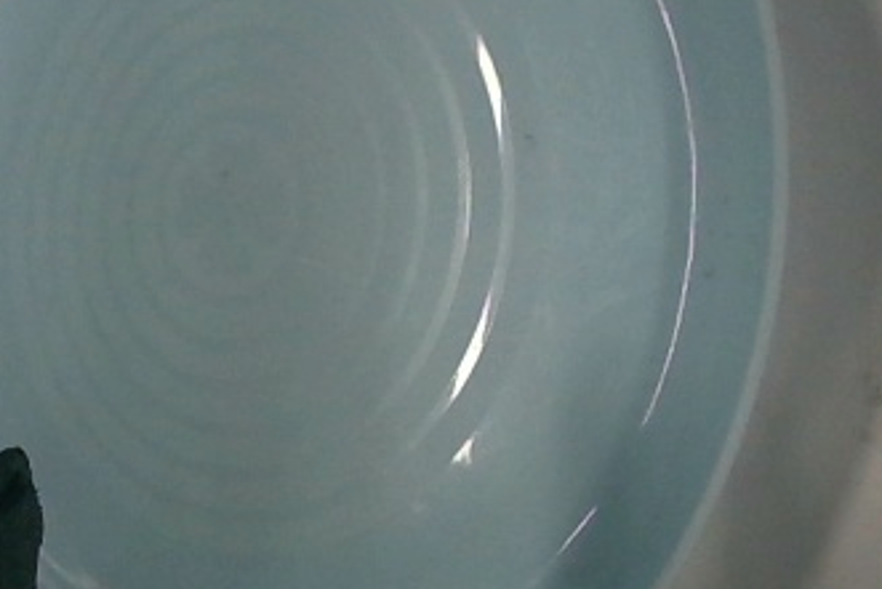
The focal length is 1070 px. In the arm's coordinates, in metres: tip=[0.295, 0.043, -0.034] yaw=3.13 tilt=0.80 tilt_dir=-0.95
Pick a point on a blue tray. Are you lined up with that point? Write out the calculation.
Blue tray: at (286, 201)
Spot straight below the gripper: (628, 460)
Gap right in the image ~ -0.056 m
Gap up in the image ~ 0.037 m
Image right, in the arm's axes = (cos(yaw), sin(yaw)) = (cos(3.13), sin(3.13)) = (-1.000, 0.012)
Image up, in the arm's axes = (-sin(yaw), cos(yaw)) = (-0.012, -1.000)
Move = gap right * image right + gap up * image up = -0.056 * (-1.000, 0.012) + 0.037 * (-0.012, -1.000) = (0.056, -0.038) m
New position = tip + move = (0.295, 0.043) + (0.056, -0.038) = (0.351, 0.005) m
Length of the move = sqrt(0.056**2 + (-0.038)**2) = 0.068 m
Lined up (within 0.02 m)? 0.068 >= 0.02, so no
